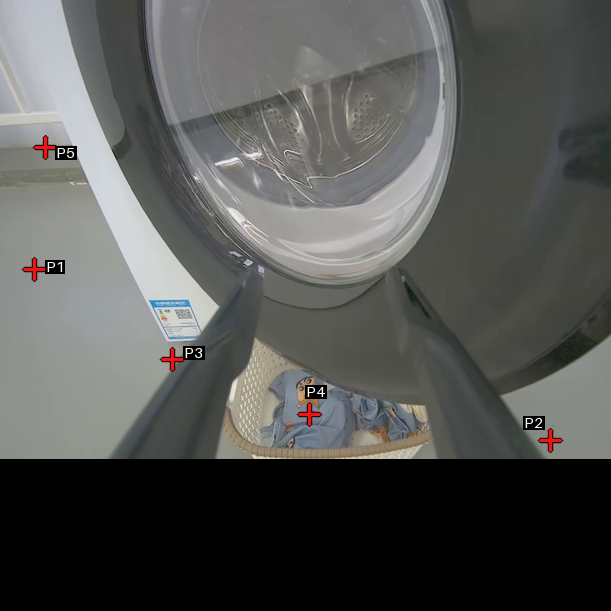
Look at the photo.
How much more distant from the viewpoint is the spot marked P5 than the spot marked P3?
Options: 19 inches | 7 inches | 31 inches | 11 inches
31 inches
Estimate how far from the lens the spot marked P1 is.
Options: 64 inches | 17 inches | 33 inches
33 inches
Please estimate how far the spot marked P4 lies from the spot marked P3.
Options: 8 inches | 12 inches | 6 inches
12 inches
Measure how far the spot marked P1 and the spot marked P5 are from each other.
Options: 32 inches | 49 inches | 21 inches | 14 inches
32 inches
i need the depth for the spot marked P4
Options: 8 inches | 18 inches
18 inches
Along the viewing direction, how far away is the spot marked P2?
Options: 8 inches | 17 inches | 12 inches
17 inches
